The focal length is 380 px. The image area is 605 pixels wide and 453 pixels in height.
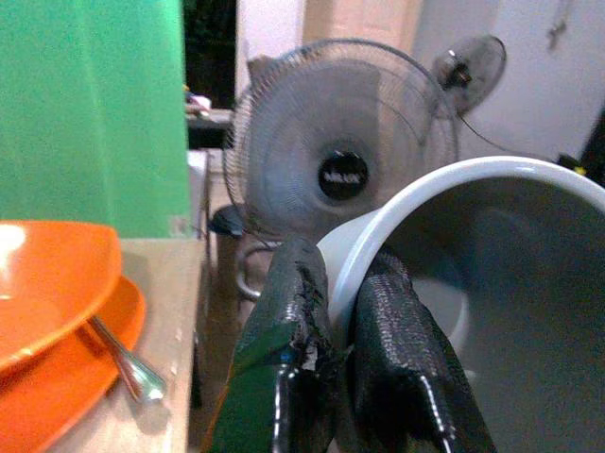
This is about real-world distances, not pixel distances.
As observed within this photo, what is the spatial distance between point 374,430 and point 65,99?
40.7cm

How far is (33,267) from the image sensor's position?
0.316 m

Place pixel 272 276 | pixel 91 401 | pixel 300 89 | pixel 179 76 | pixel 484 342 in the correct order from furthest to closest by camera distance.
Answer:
pixel 300 89, pixel 179 76, pixel 91 401, pixel 484 342, pixel 272 276

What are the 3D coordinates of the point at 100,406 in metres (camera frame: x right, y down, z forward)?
(-0.132, 0.120, 0.250)

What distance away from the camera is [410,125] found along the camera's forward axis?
0.671 m

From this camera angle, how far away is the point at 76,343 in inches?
10.83

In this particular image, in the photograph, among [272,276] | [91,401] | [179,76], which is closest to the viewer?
[272,276]

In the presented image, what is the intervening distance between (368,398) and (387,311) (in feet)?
0.046

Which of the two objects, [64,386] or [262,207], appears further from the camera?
[262,207]

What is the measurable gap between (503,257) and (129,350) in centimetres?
26.0

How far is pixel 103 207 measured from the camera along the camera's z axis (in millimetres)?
411

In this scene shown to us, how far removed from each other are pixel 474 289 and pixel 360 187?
55.9cm

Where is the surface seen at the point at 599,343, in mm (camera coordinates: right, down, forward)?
(75, 31, 96)

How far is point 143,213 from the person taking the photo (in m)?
0.421

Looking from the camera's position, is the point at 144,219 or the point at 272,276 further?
the point at 144,219

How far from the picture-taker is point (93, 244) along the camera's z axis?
319 mm

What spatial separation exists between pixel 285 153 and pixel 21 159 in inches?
15.37

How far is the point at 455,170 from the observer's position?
72mm

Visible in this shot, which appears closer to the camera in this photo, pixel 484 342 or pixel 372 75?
pixel 484 342

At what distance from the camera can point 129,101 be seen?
1.204 feet

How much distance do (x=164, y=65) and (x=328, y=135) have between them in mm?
349

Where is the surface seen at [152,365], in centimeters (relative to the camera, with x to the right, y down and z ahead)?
(-10.9, 10.5, 28.0)

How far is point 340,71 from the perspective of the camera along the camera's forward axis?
64.1 centimetres
